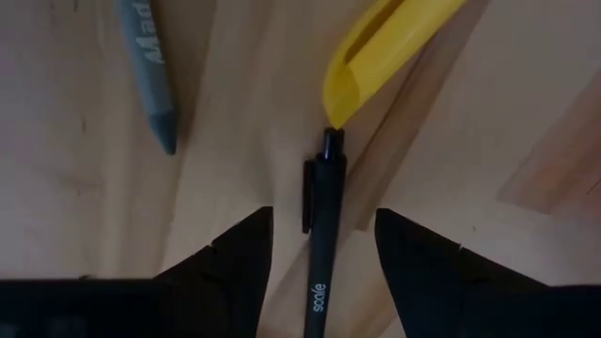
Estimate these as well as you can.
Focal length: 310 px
From the camera's view, does putting your hand on the right side of the black pen at x=324, y=168 and pushing move the black pen at x=324, y=168 toward the grey pen at x=136, y=20? Answer: yes
Would nudging the grey pen at x=136, y=20 a little to the right in the camera's view make the gap between the grey pen at x=136, y=20 and the gripper larger or smaller? Answer: smaller
